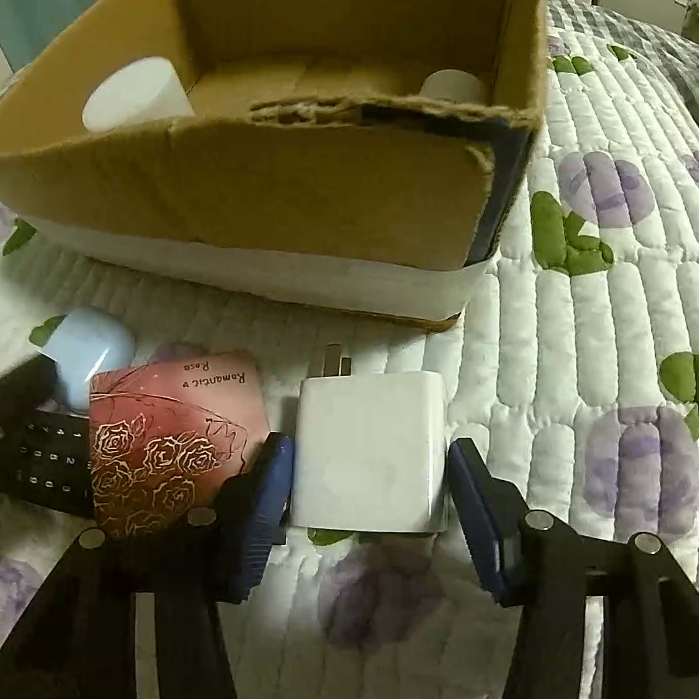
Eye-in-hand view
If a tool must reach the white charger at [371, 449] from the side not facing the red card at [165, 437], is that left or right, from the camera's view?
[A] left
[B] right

B

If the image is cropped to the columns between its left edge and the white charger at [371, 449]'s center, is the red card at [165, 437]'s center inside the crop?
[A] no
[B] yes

B

